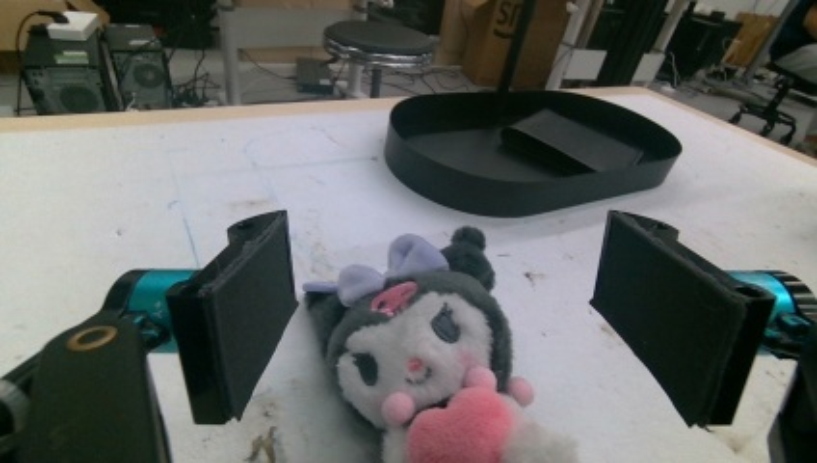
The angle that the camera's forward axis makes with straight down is 53 deg.
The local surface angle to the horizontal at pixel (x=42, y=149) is 0 deg.
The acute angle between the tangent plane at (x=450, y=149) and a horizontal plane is 2 deg.
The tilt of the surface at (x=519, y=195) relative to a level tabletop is 88 deg.
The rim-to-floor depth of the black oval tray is 19 mm.
